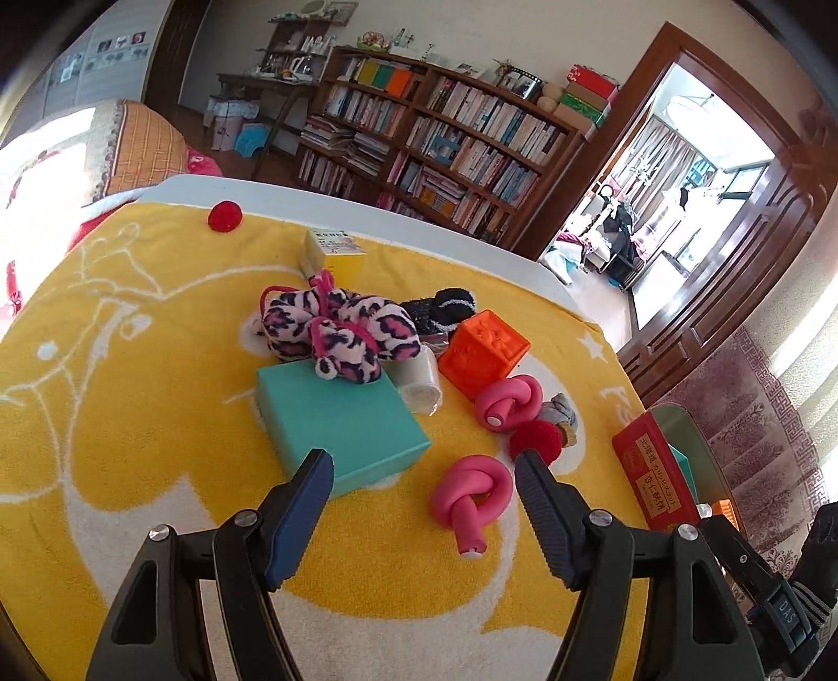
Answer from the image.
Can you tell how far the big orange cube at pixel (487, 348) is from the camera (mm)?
249 mm

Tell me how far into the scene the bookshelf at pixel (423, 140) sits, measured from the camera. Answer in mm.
1424 mm

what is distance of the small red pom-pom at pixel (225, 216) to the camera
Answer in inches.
11.1 in

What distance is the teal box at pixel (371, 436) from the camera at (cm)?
17.6 cm

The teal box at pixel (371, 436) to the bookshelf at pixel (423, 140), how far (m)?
1.780 m

